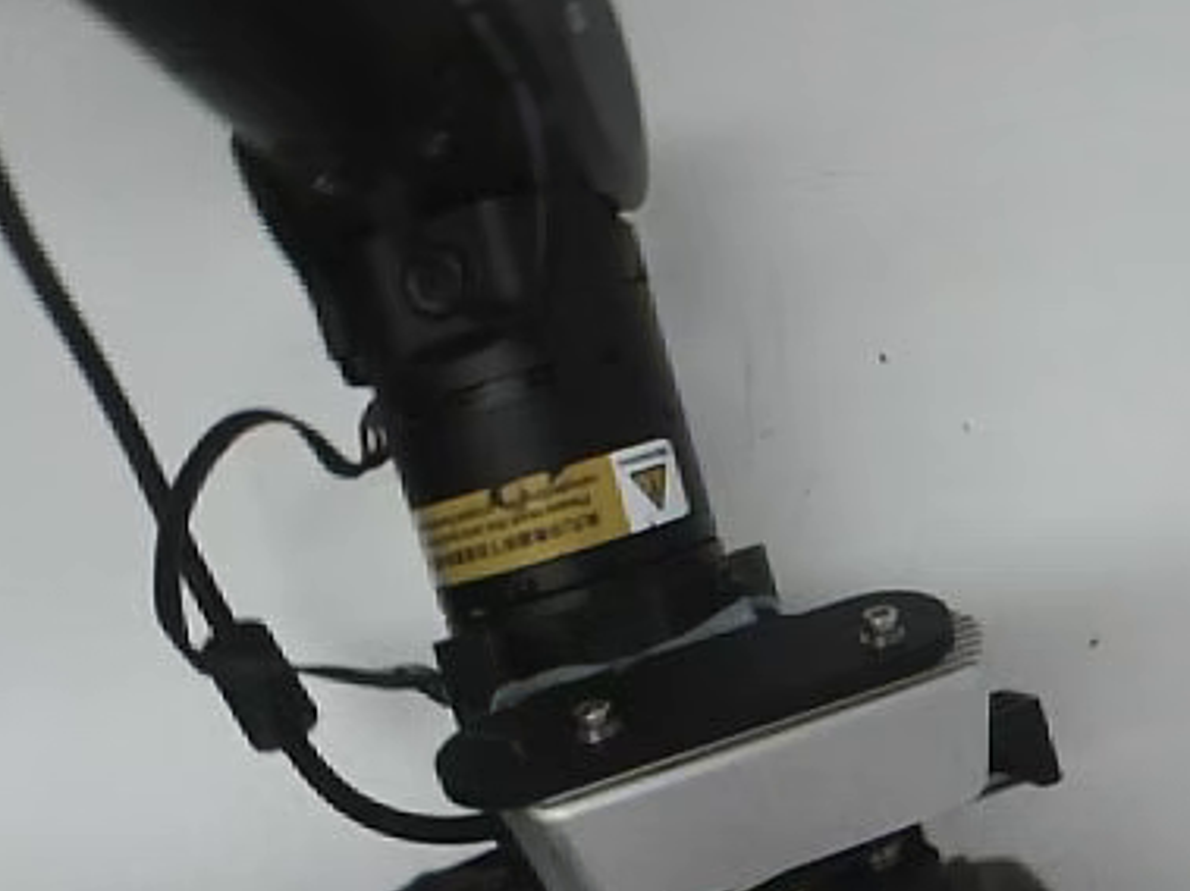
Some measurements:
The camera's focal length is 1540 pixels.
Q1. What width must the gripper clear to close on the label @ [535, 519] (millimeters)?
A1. 14 millimeters

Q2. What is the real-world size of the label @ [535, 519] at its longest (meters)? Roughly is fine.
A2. 0.05 meters

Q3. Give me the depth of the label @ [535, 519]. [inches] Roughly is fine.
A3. 10 inches

